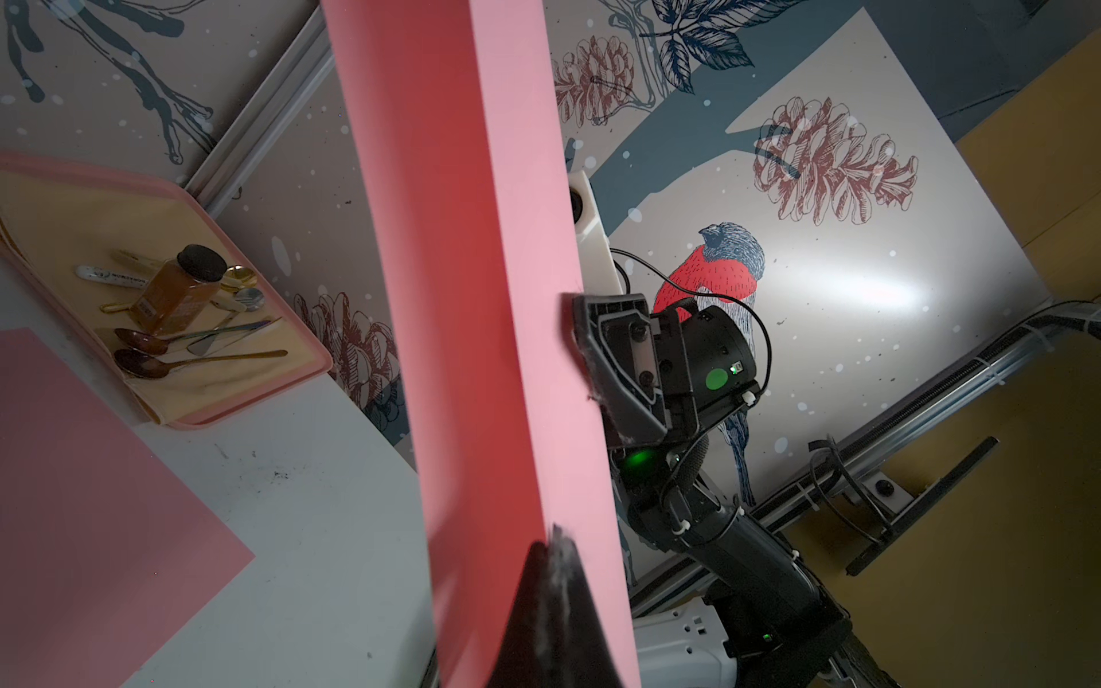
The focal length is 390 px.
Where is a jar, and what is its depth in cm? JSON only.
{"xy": [181, 288], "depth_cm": 43.5}
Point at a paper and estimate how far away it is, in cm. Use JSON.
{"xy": [120, 555], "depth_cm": 32.2}
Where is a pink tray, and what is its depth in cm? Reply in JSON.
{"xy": [273, 385], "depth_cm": 53.7}
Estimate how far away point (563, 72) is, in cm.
58.3
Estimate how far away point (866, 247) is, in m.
0.590
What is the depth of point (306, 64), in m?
0.596
